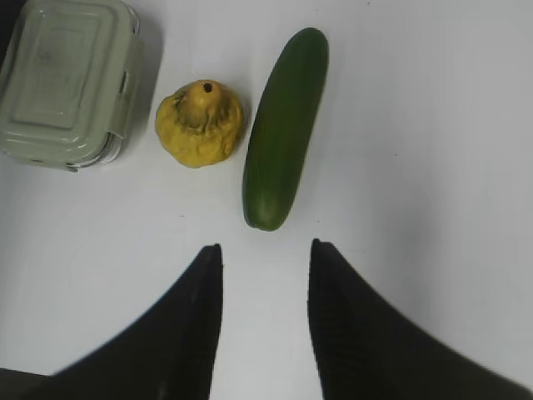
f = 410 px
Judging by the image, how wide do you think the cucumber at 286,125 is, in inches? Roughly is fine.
It's about 2 inches across.
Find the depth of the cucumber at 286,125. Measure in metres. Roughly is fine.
0.32 metres or so.
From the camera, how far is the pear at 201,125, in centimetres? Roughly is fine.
It's 30 centimetres away.
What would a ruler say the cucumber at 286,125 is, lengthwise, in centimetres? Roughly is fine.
around 17 centimetres
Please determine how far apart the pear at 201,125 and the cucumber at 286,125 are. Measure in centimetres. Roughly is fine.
Around 7 centimetres.
